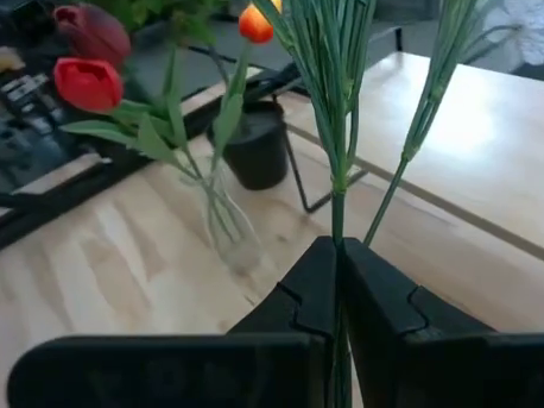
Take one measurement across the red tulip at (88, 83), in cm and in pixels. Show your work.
Real span ≈ 3.4 cm
Edge pixels: (88, 60), (88, 111)
Apparent span = 111 - 60 = 51 px
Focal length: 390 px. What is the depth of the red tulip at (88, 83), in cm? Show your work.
Depth = focal length × real span / apparent span = 390 × 3.4 / 51 = 26.0 cm
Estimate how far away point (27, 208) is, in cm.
64.4
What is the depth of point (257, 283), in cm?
46.3
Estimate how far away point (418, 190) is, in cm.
31.3
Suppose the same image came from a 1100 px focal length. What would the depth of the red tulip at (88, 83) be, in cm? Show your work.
Depth = focal length × real span / apparent span = 1100 × 3.4 / 51 = 73.3 cm
